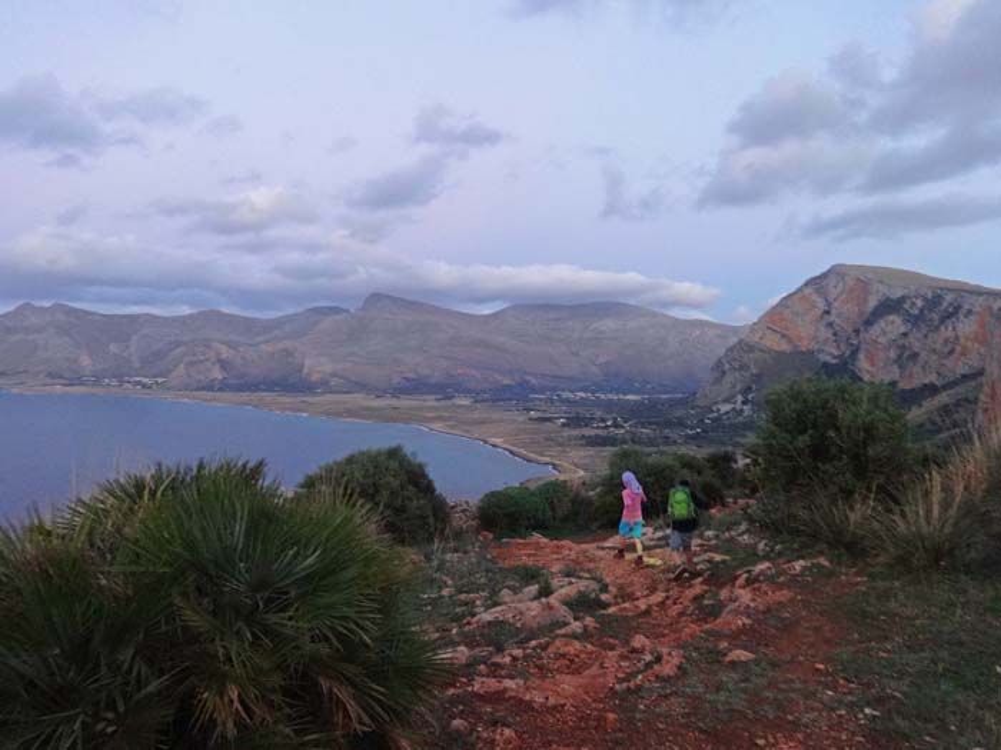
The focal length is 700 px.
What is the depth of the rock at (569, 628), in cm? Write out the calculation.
Endpoints: (555, 630), (584, 628)
True size ≈ 27.9 cm
Size in the image = √((584 − 555)² + (630 − 628)²) = 29 px
Depth = focal length × true size ÷ size in the image = 700 × 27.9 ÷ 29 = 673.4 cm
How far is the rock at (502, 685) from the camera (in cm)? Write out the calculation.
Endpoints: (470, 685), (526, 688)
True size ≈ 39.8 cm
Size in the image = √((526 − 470)² + (688 − 685)²) = 56 px
Depth = focal length × true size ÷ size in the image = 700 × 39.8 ÷ 56 = 497.5 cm
